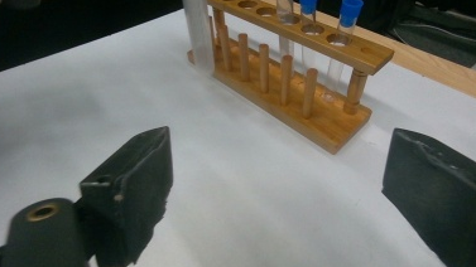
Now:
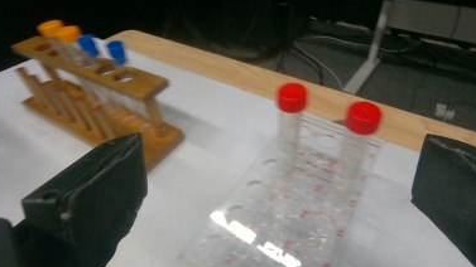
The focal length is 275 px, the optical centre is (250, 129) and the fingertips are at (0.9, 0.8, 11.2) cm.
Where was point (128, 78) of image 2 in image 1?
[339, 43]
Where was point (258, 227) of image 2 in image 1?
out of view
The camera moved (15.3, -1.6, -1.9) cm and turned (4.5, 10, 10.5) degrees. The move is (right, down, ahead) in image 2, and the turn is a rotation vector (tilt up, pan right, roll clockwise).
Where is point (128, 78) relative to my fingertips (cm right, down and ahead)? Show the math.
Match in image 1: (339, 43)
Lens distortion: small
With the camera's turn undone = (339, 43) rotated by (-4.5, -10, -10.5) degrees = (273, 59)
Disparity in x = 273 - 128 = 145 px
Pixels from centre = 273 - 250 = 23 px
Depth = (focal length * move right - pixels from centre * move ahead) / disparity = (275 * 15.3 - 23 * (-1.9)) / 145 = (4207.5 - (-43.7)) / 145 = 4251.2 / 145 = 29.3 cm
Right of the camera = (x - centre x) * depth / focal length = (128 - 250) * 29.3 / 275 = -13.0 cm
Down from the camera = (y - centre y) * depth / focal length = (78 - 129) * 29.3 / 275 = -5.4 cm
Offset = (right, down, depth) - fingertips = (-13.0, -5.4, 29.3) - (0.9, 0.8, 11.2) = (-13.9, -6.2, 18.1) cm
If I closed now, would that point be between the fingertips? no
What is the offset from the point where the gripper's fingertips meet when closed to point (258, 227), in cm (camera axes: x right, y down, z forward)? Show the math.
Match in image 1: out of view, so can't triangulate
Estimated depth: about 17.4 cm
Right of the camera = (x - centre x) * depth / focal length = (258 - 250) * 17.4 / 275 = 0.5 cm
Down from the camera = (y - centre y) * depth / focal length = (227 - 129) * 17.4 / 275 = 6.2 cm
Offset = (right, down, depth) - fingertips = (0.5, 6.2, 17.4) - (0.9, 0.8, 11.2) = (-0.4, 5.4, 6.2) cm
If I closed now, would that point be between the fingertips? no
